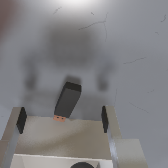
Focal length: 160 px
Prompt: Is the camera more than 8 in away from the plug seen at column 67, row 101? Yes or no?
Response: No

Prompt: Is the camera more than 4.1 in away from the spot at column 159, row 73? Yes or no?
Response: Yes

Prompt: Is the camera more than 2 in away from the spot at column 113, row 0? Yes or no?
Response: Yes

Prompt: Is the camera more than 3 in away from the spot at column 21, row 51? Yes or no?
Response: Yes

Prompt: Is the camera more than 3.9 in away from the spot at column 18, row 92? Yes or no?
Response: Yes

Prompt: Is the camera more than 2.7 in away from the spot at column 115, row 59? Yes or no?
Response: Yes

Prompt: Which has the larger depth value, the spot at column 76, row 63 or the spot at column 51, row 26?
Response: The spot at column 76, row 63

